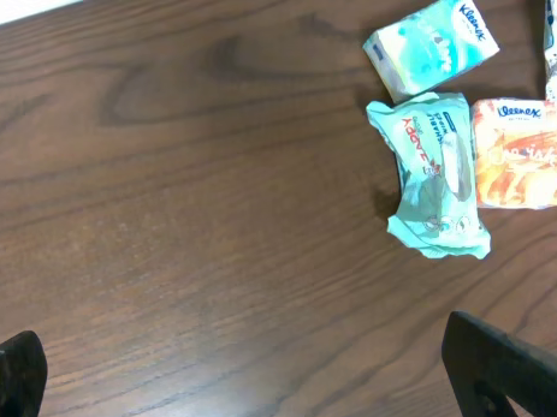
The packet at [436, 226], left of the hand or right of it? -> right
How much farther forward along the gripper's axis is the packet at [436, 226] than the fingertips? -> Around 6.0 in forward.
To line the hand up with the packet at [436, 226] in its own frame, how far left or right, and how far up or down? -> It's 5.1 in right and 1.5 in down.
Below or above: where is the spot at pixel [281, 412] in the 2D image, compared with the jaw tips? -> In the 2D image, the spot at pixel [281, 412] is below the jaw tips.
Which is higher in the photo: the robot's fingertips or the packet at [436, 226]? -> The packet at [436, 226] is higher in the photo.
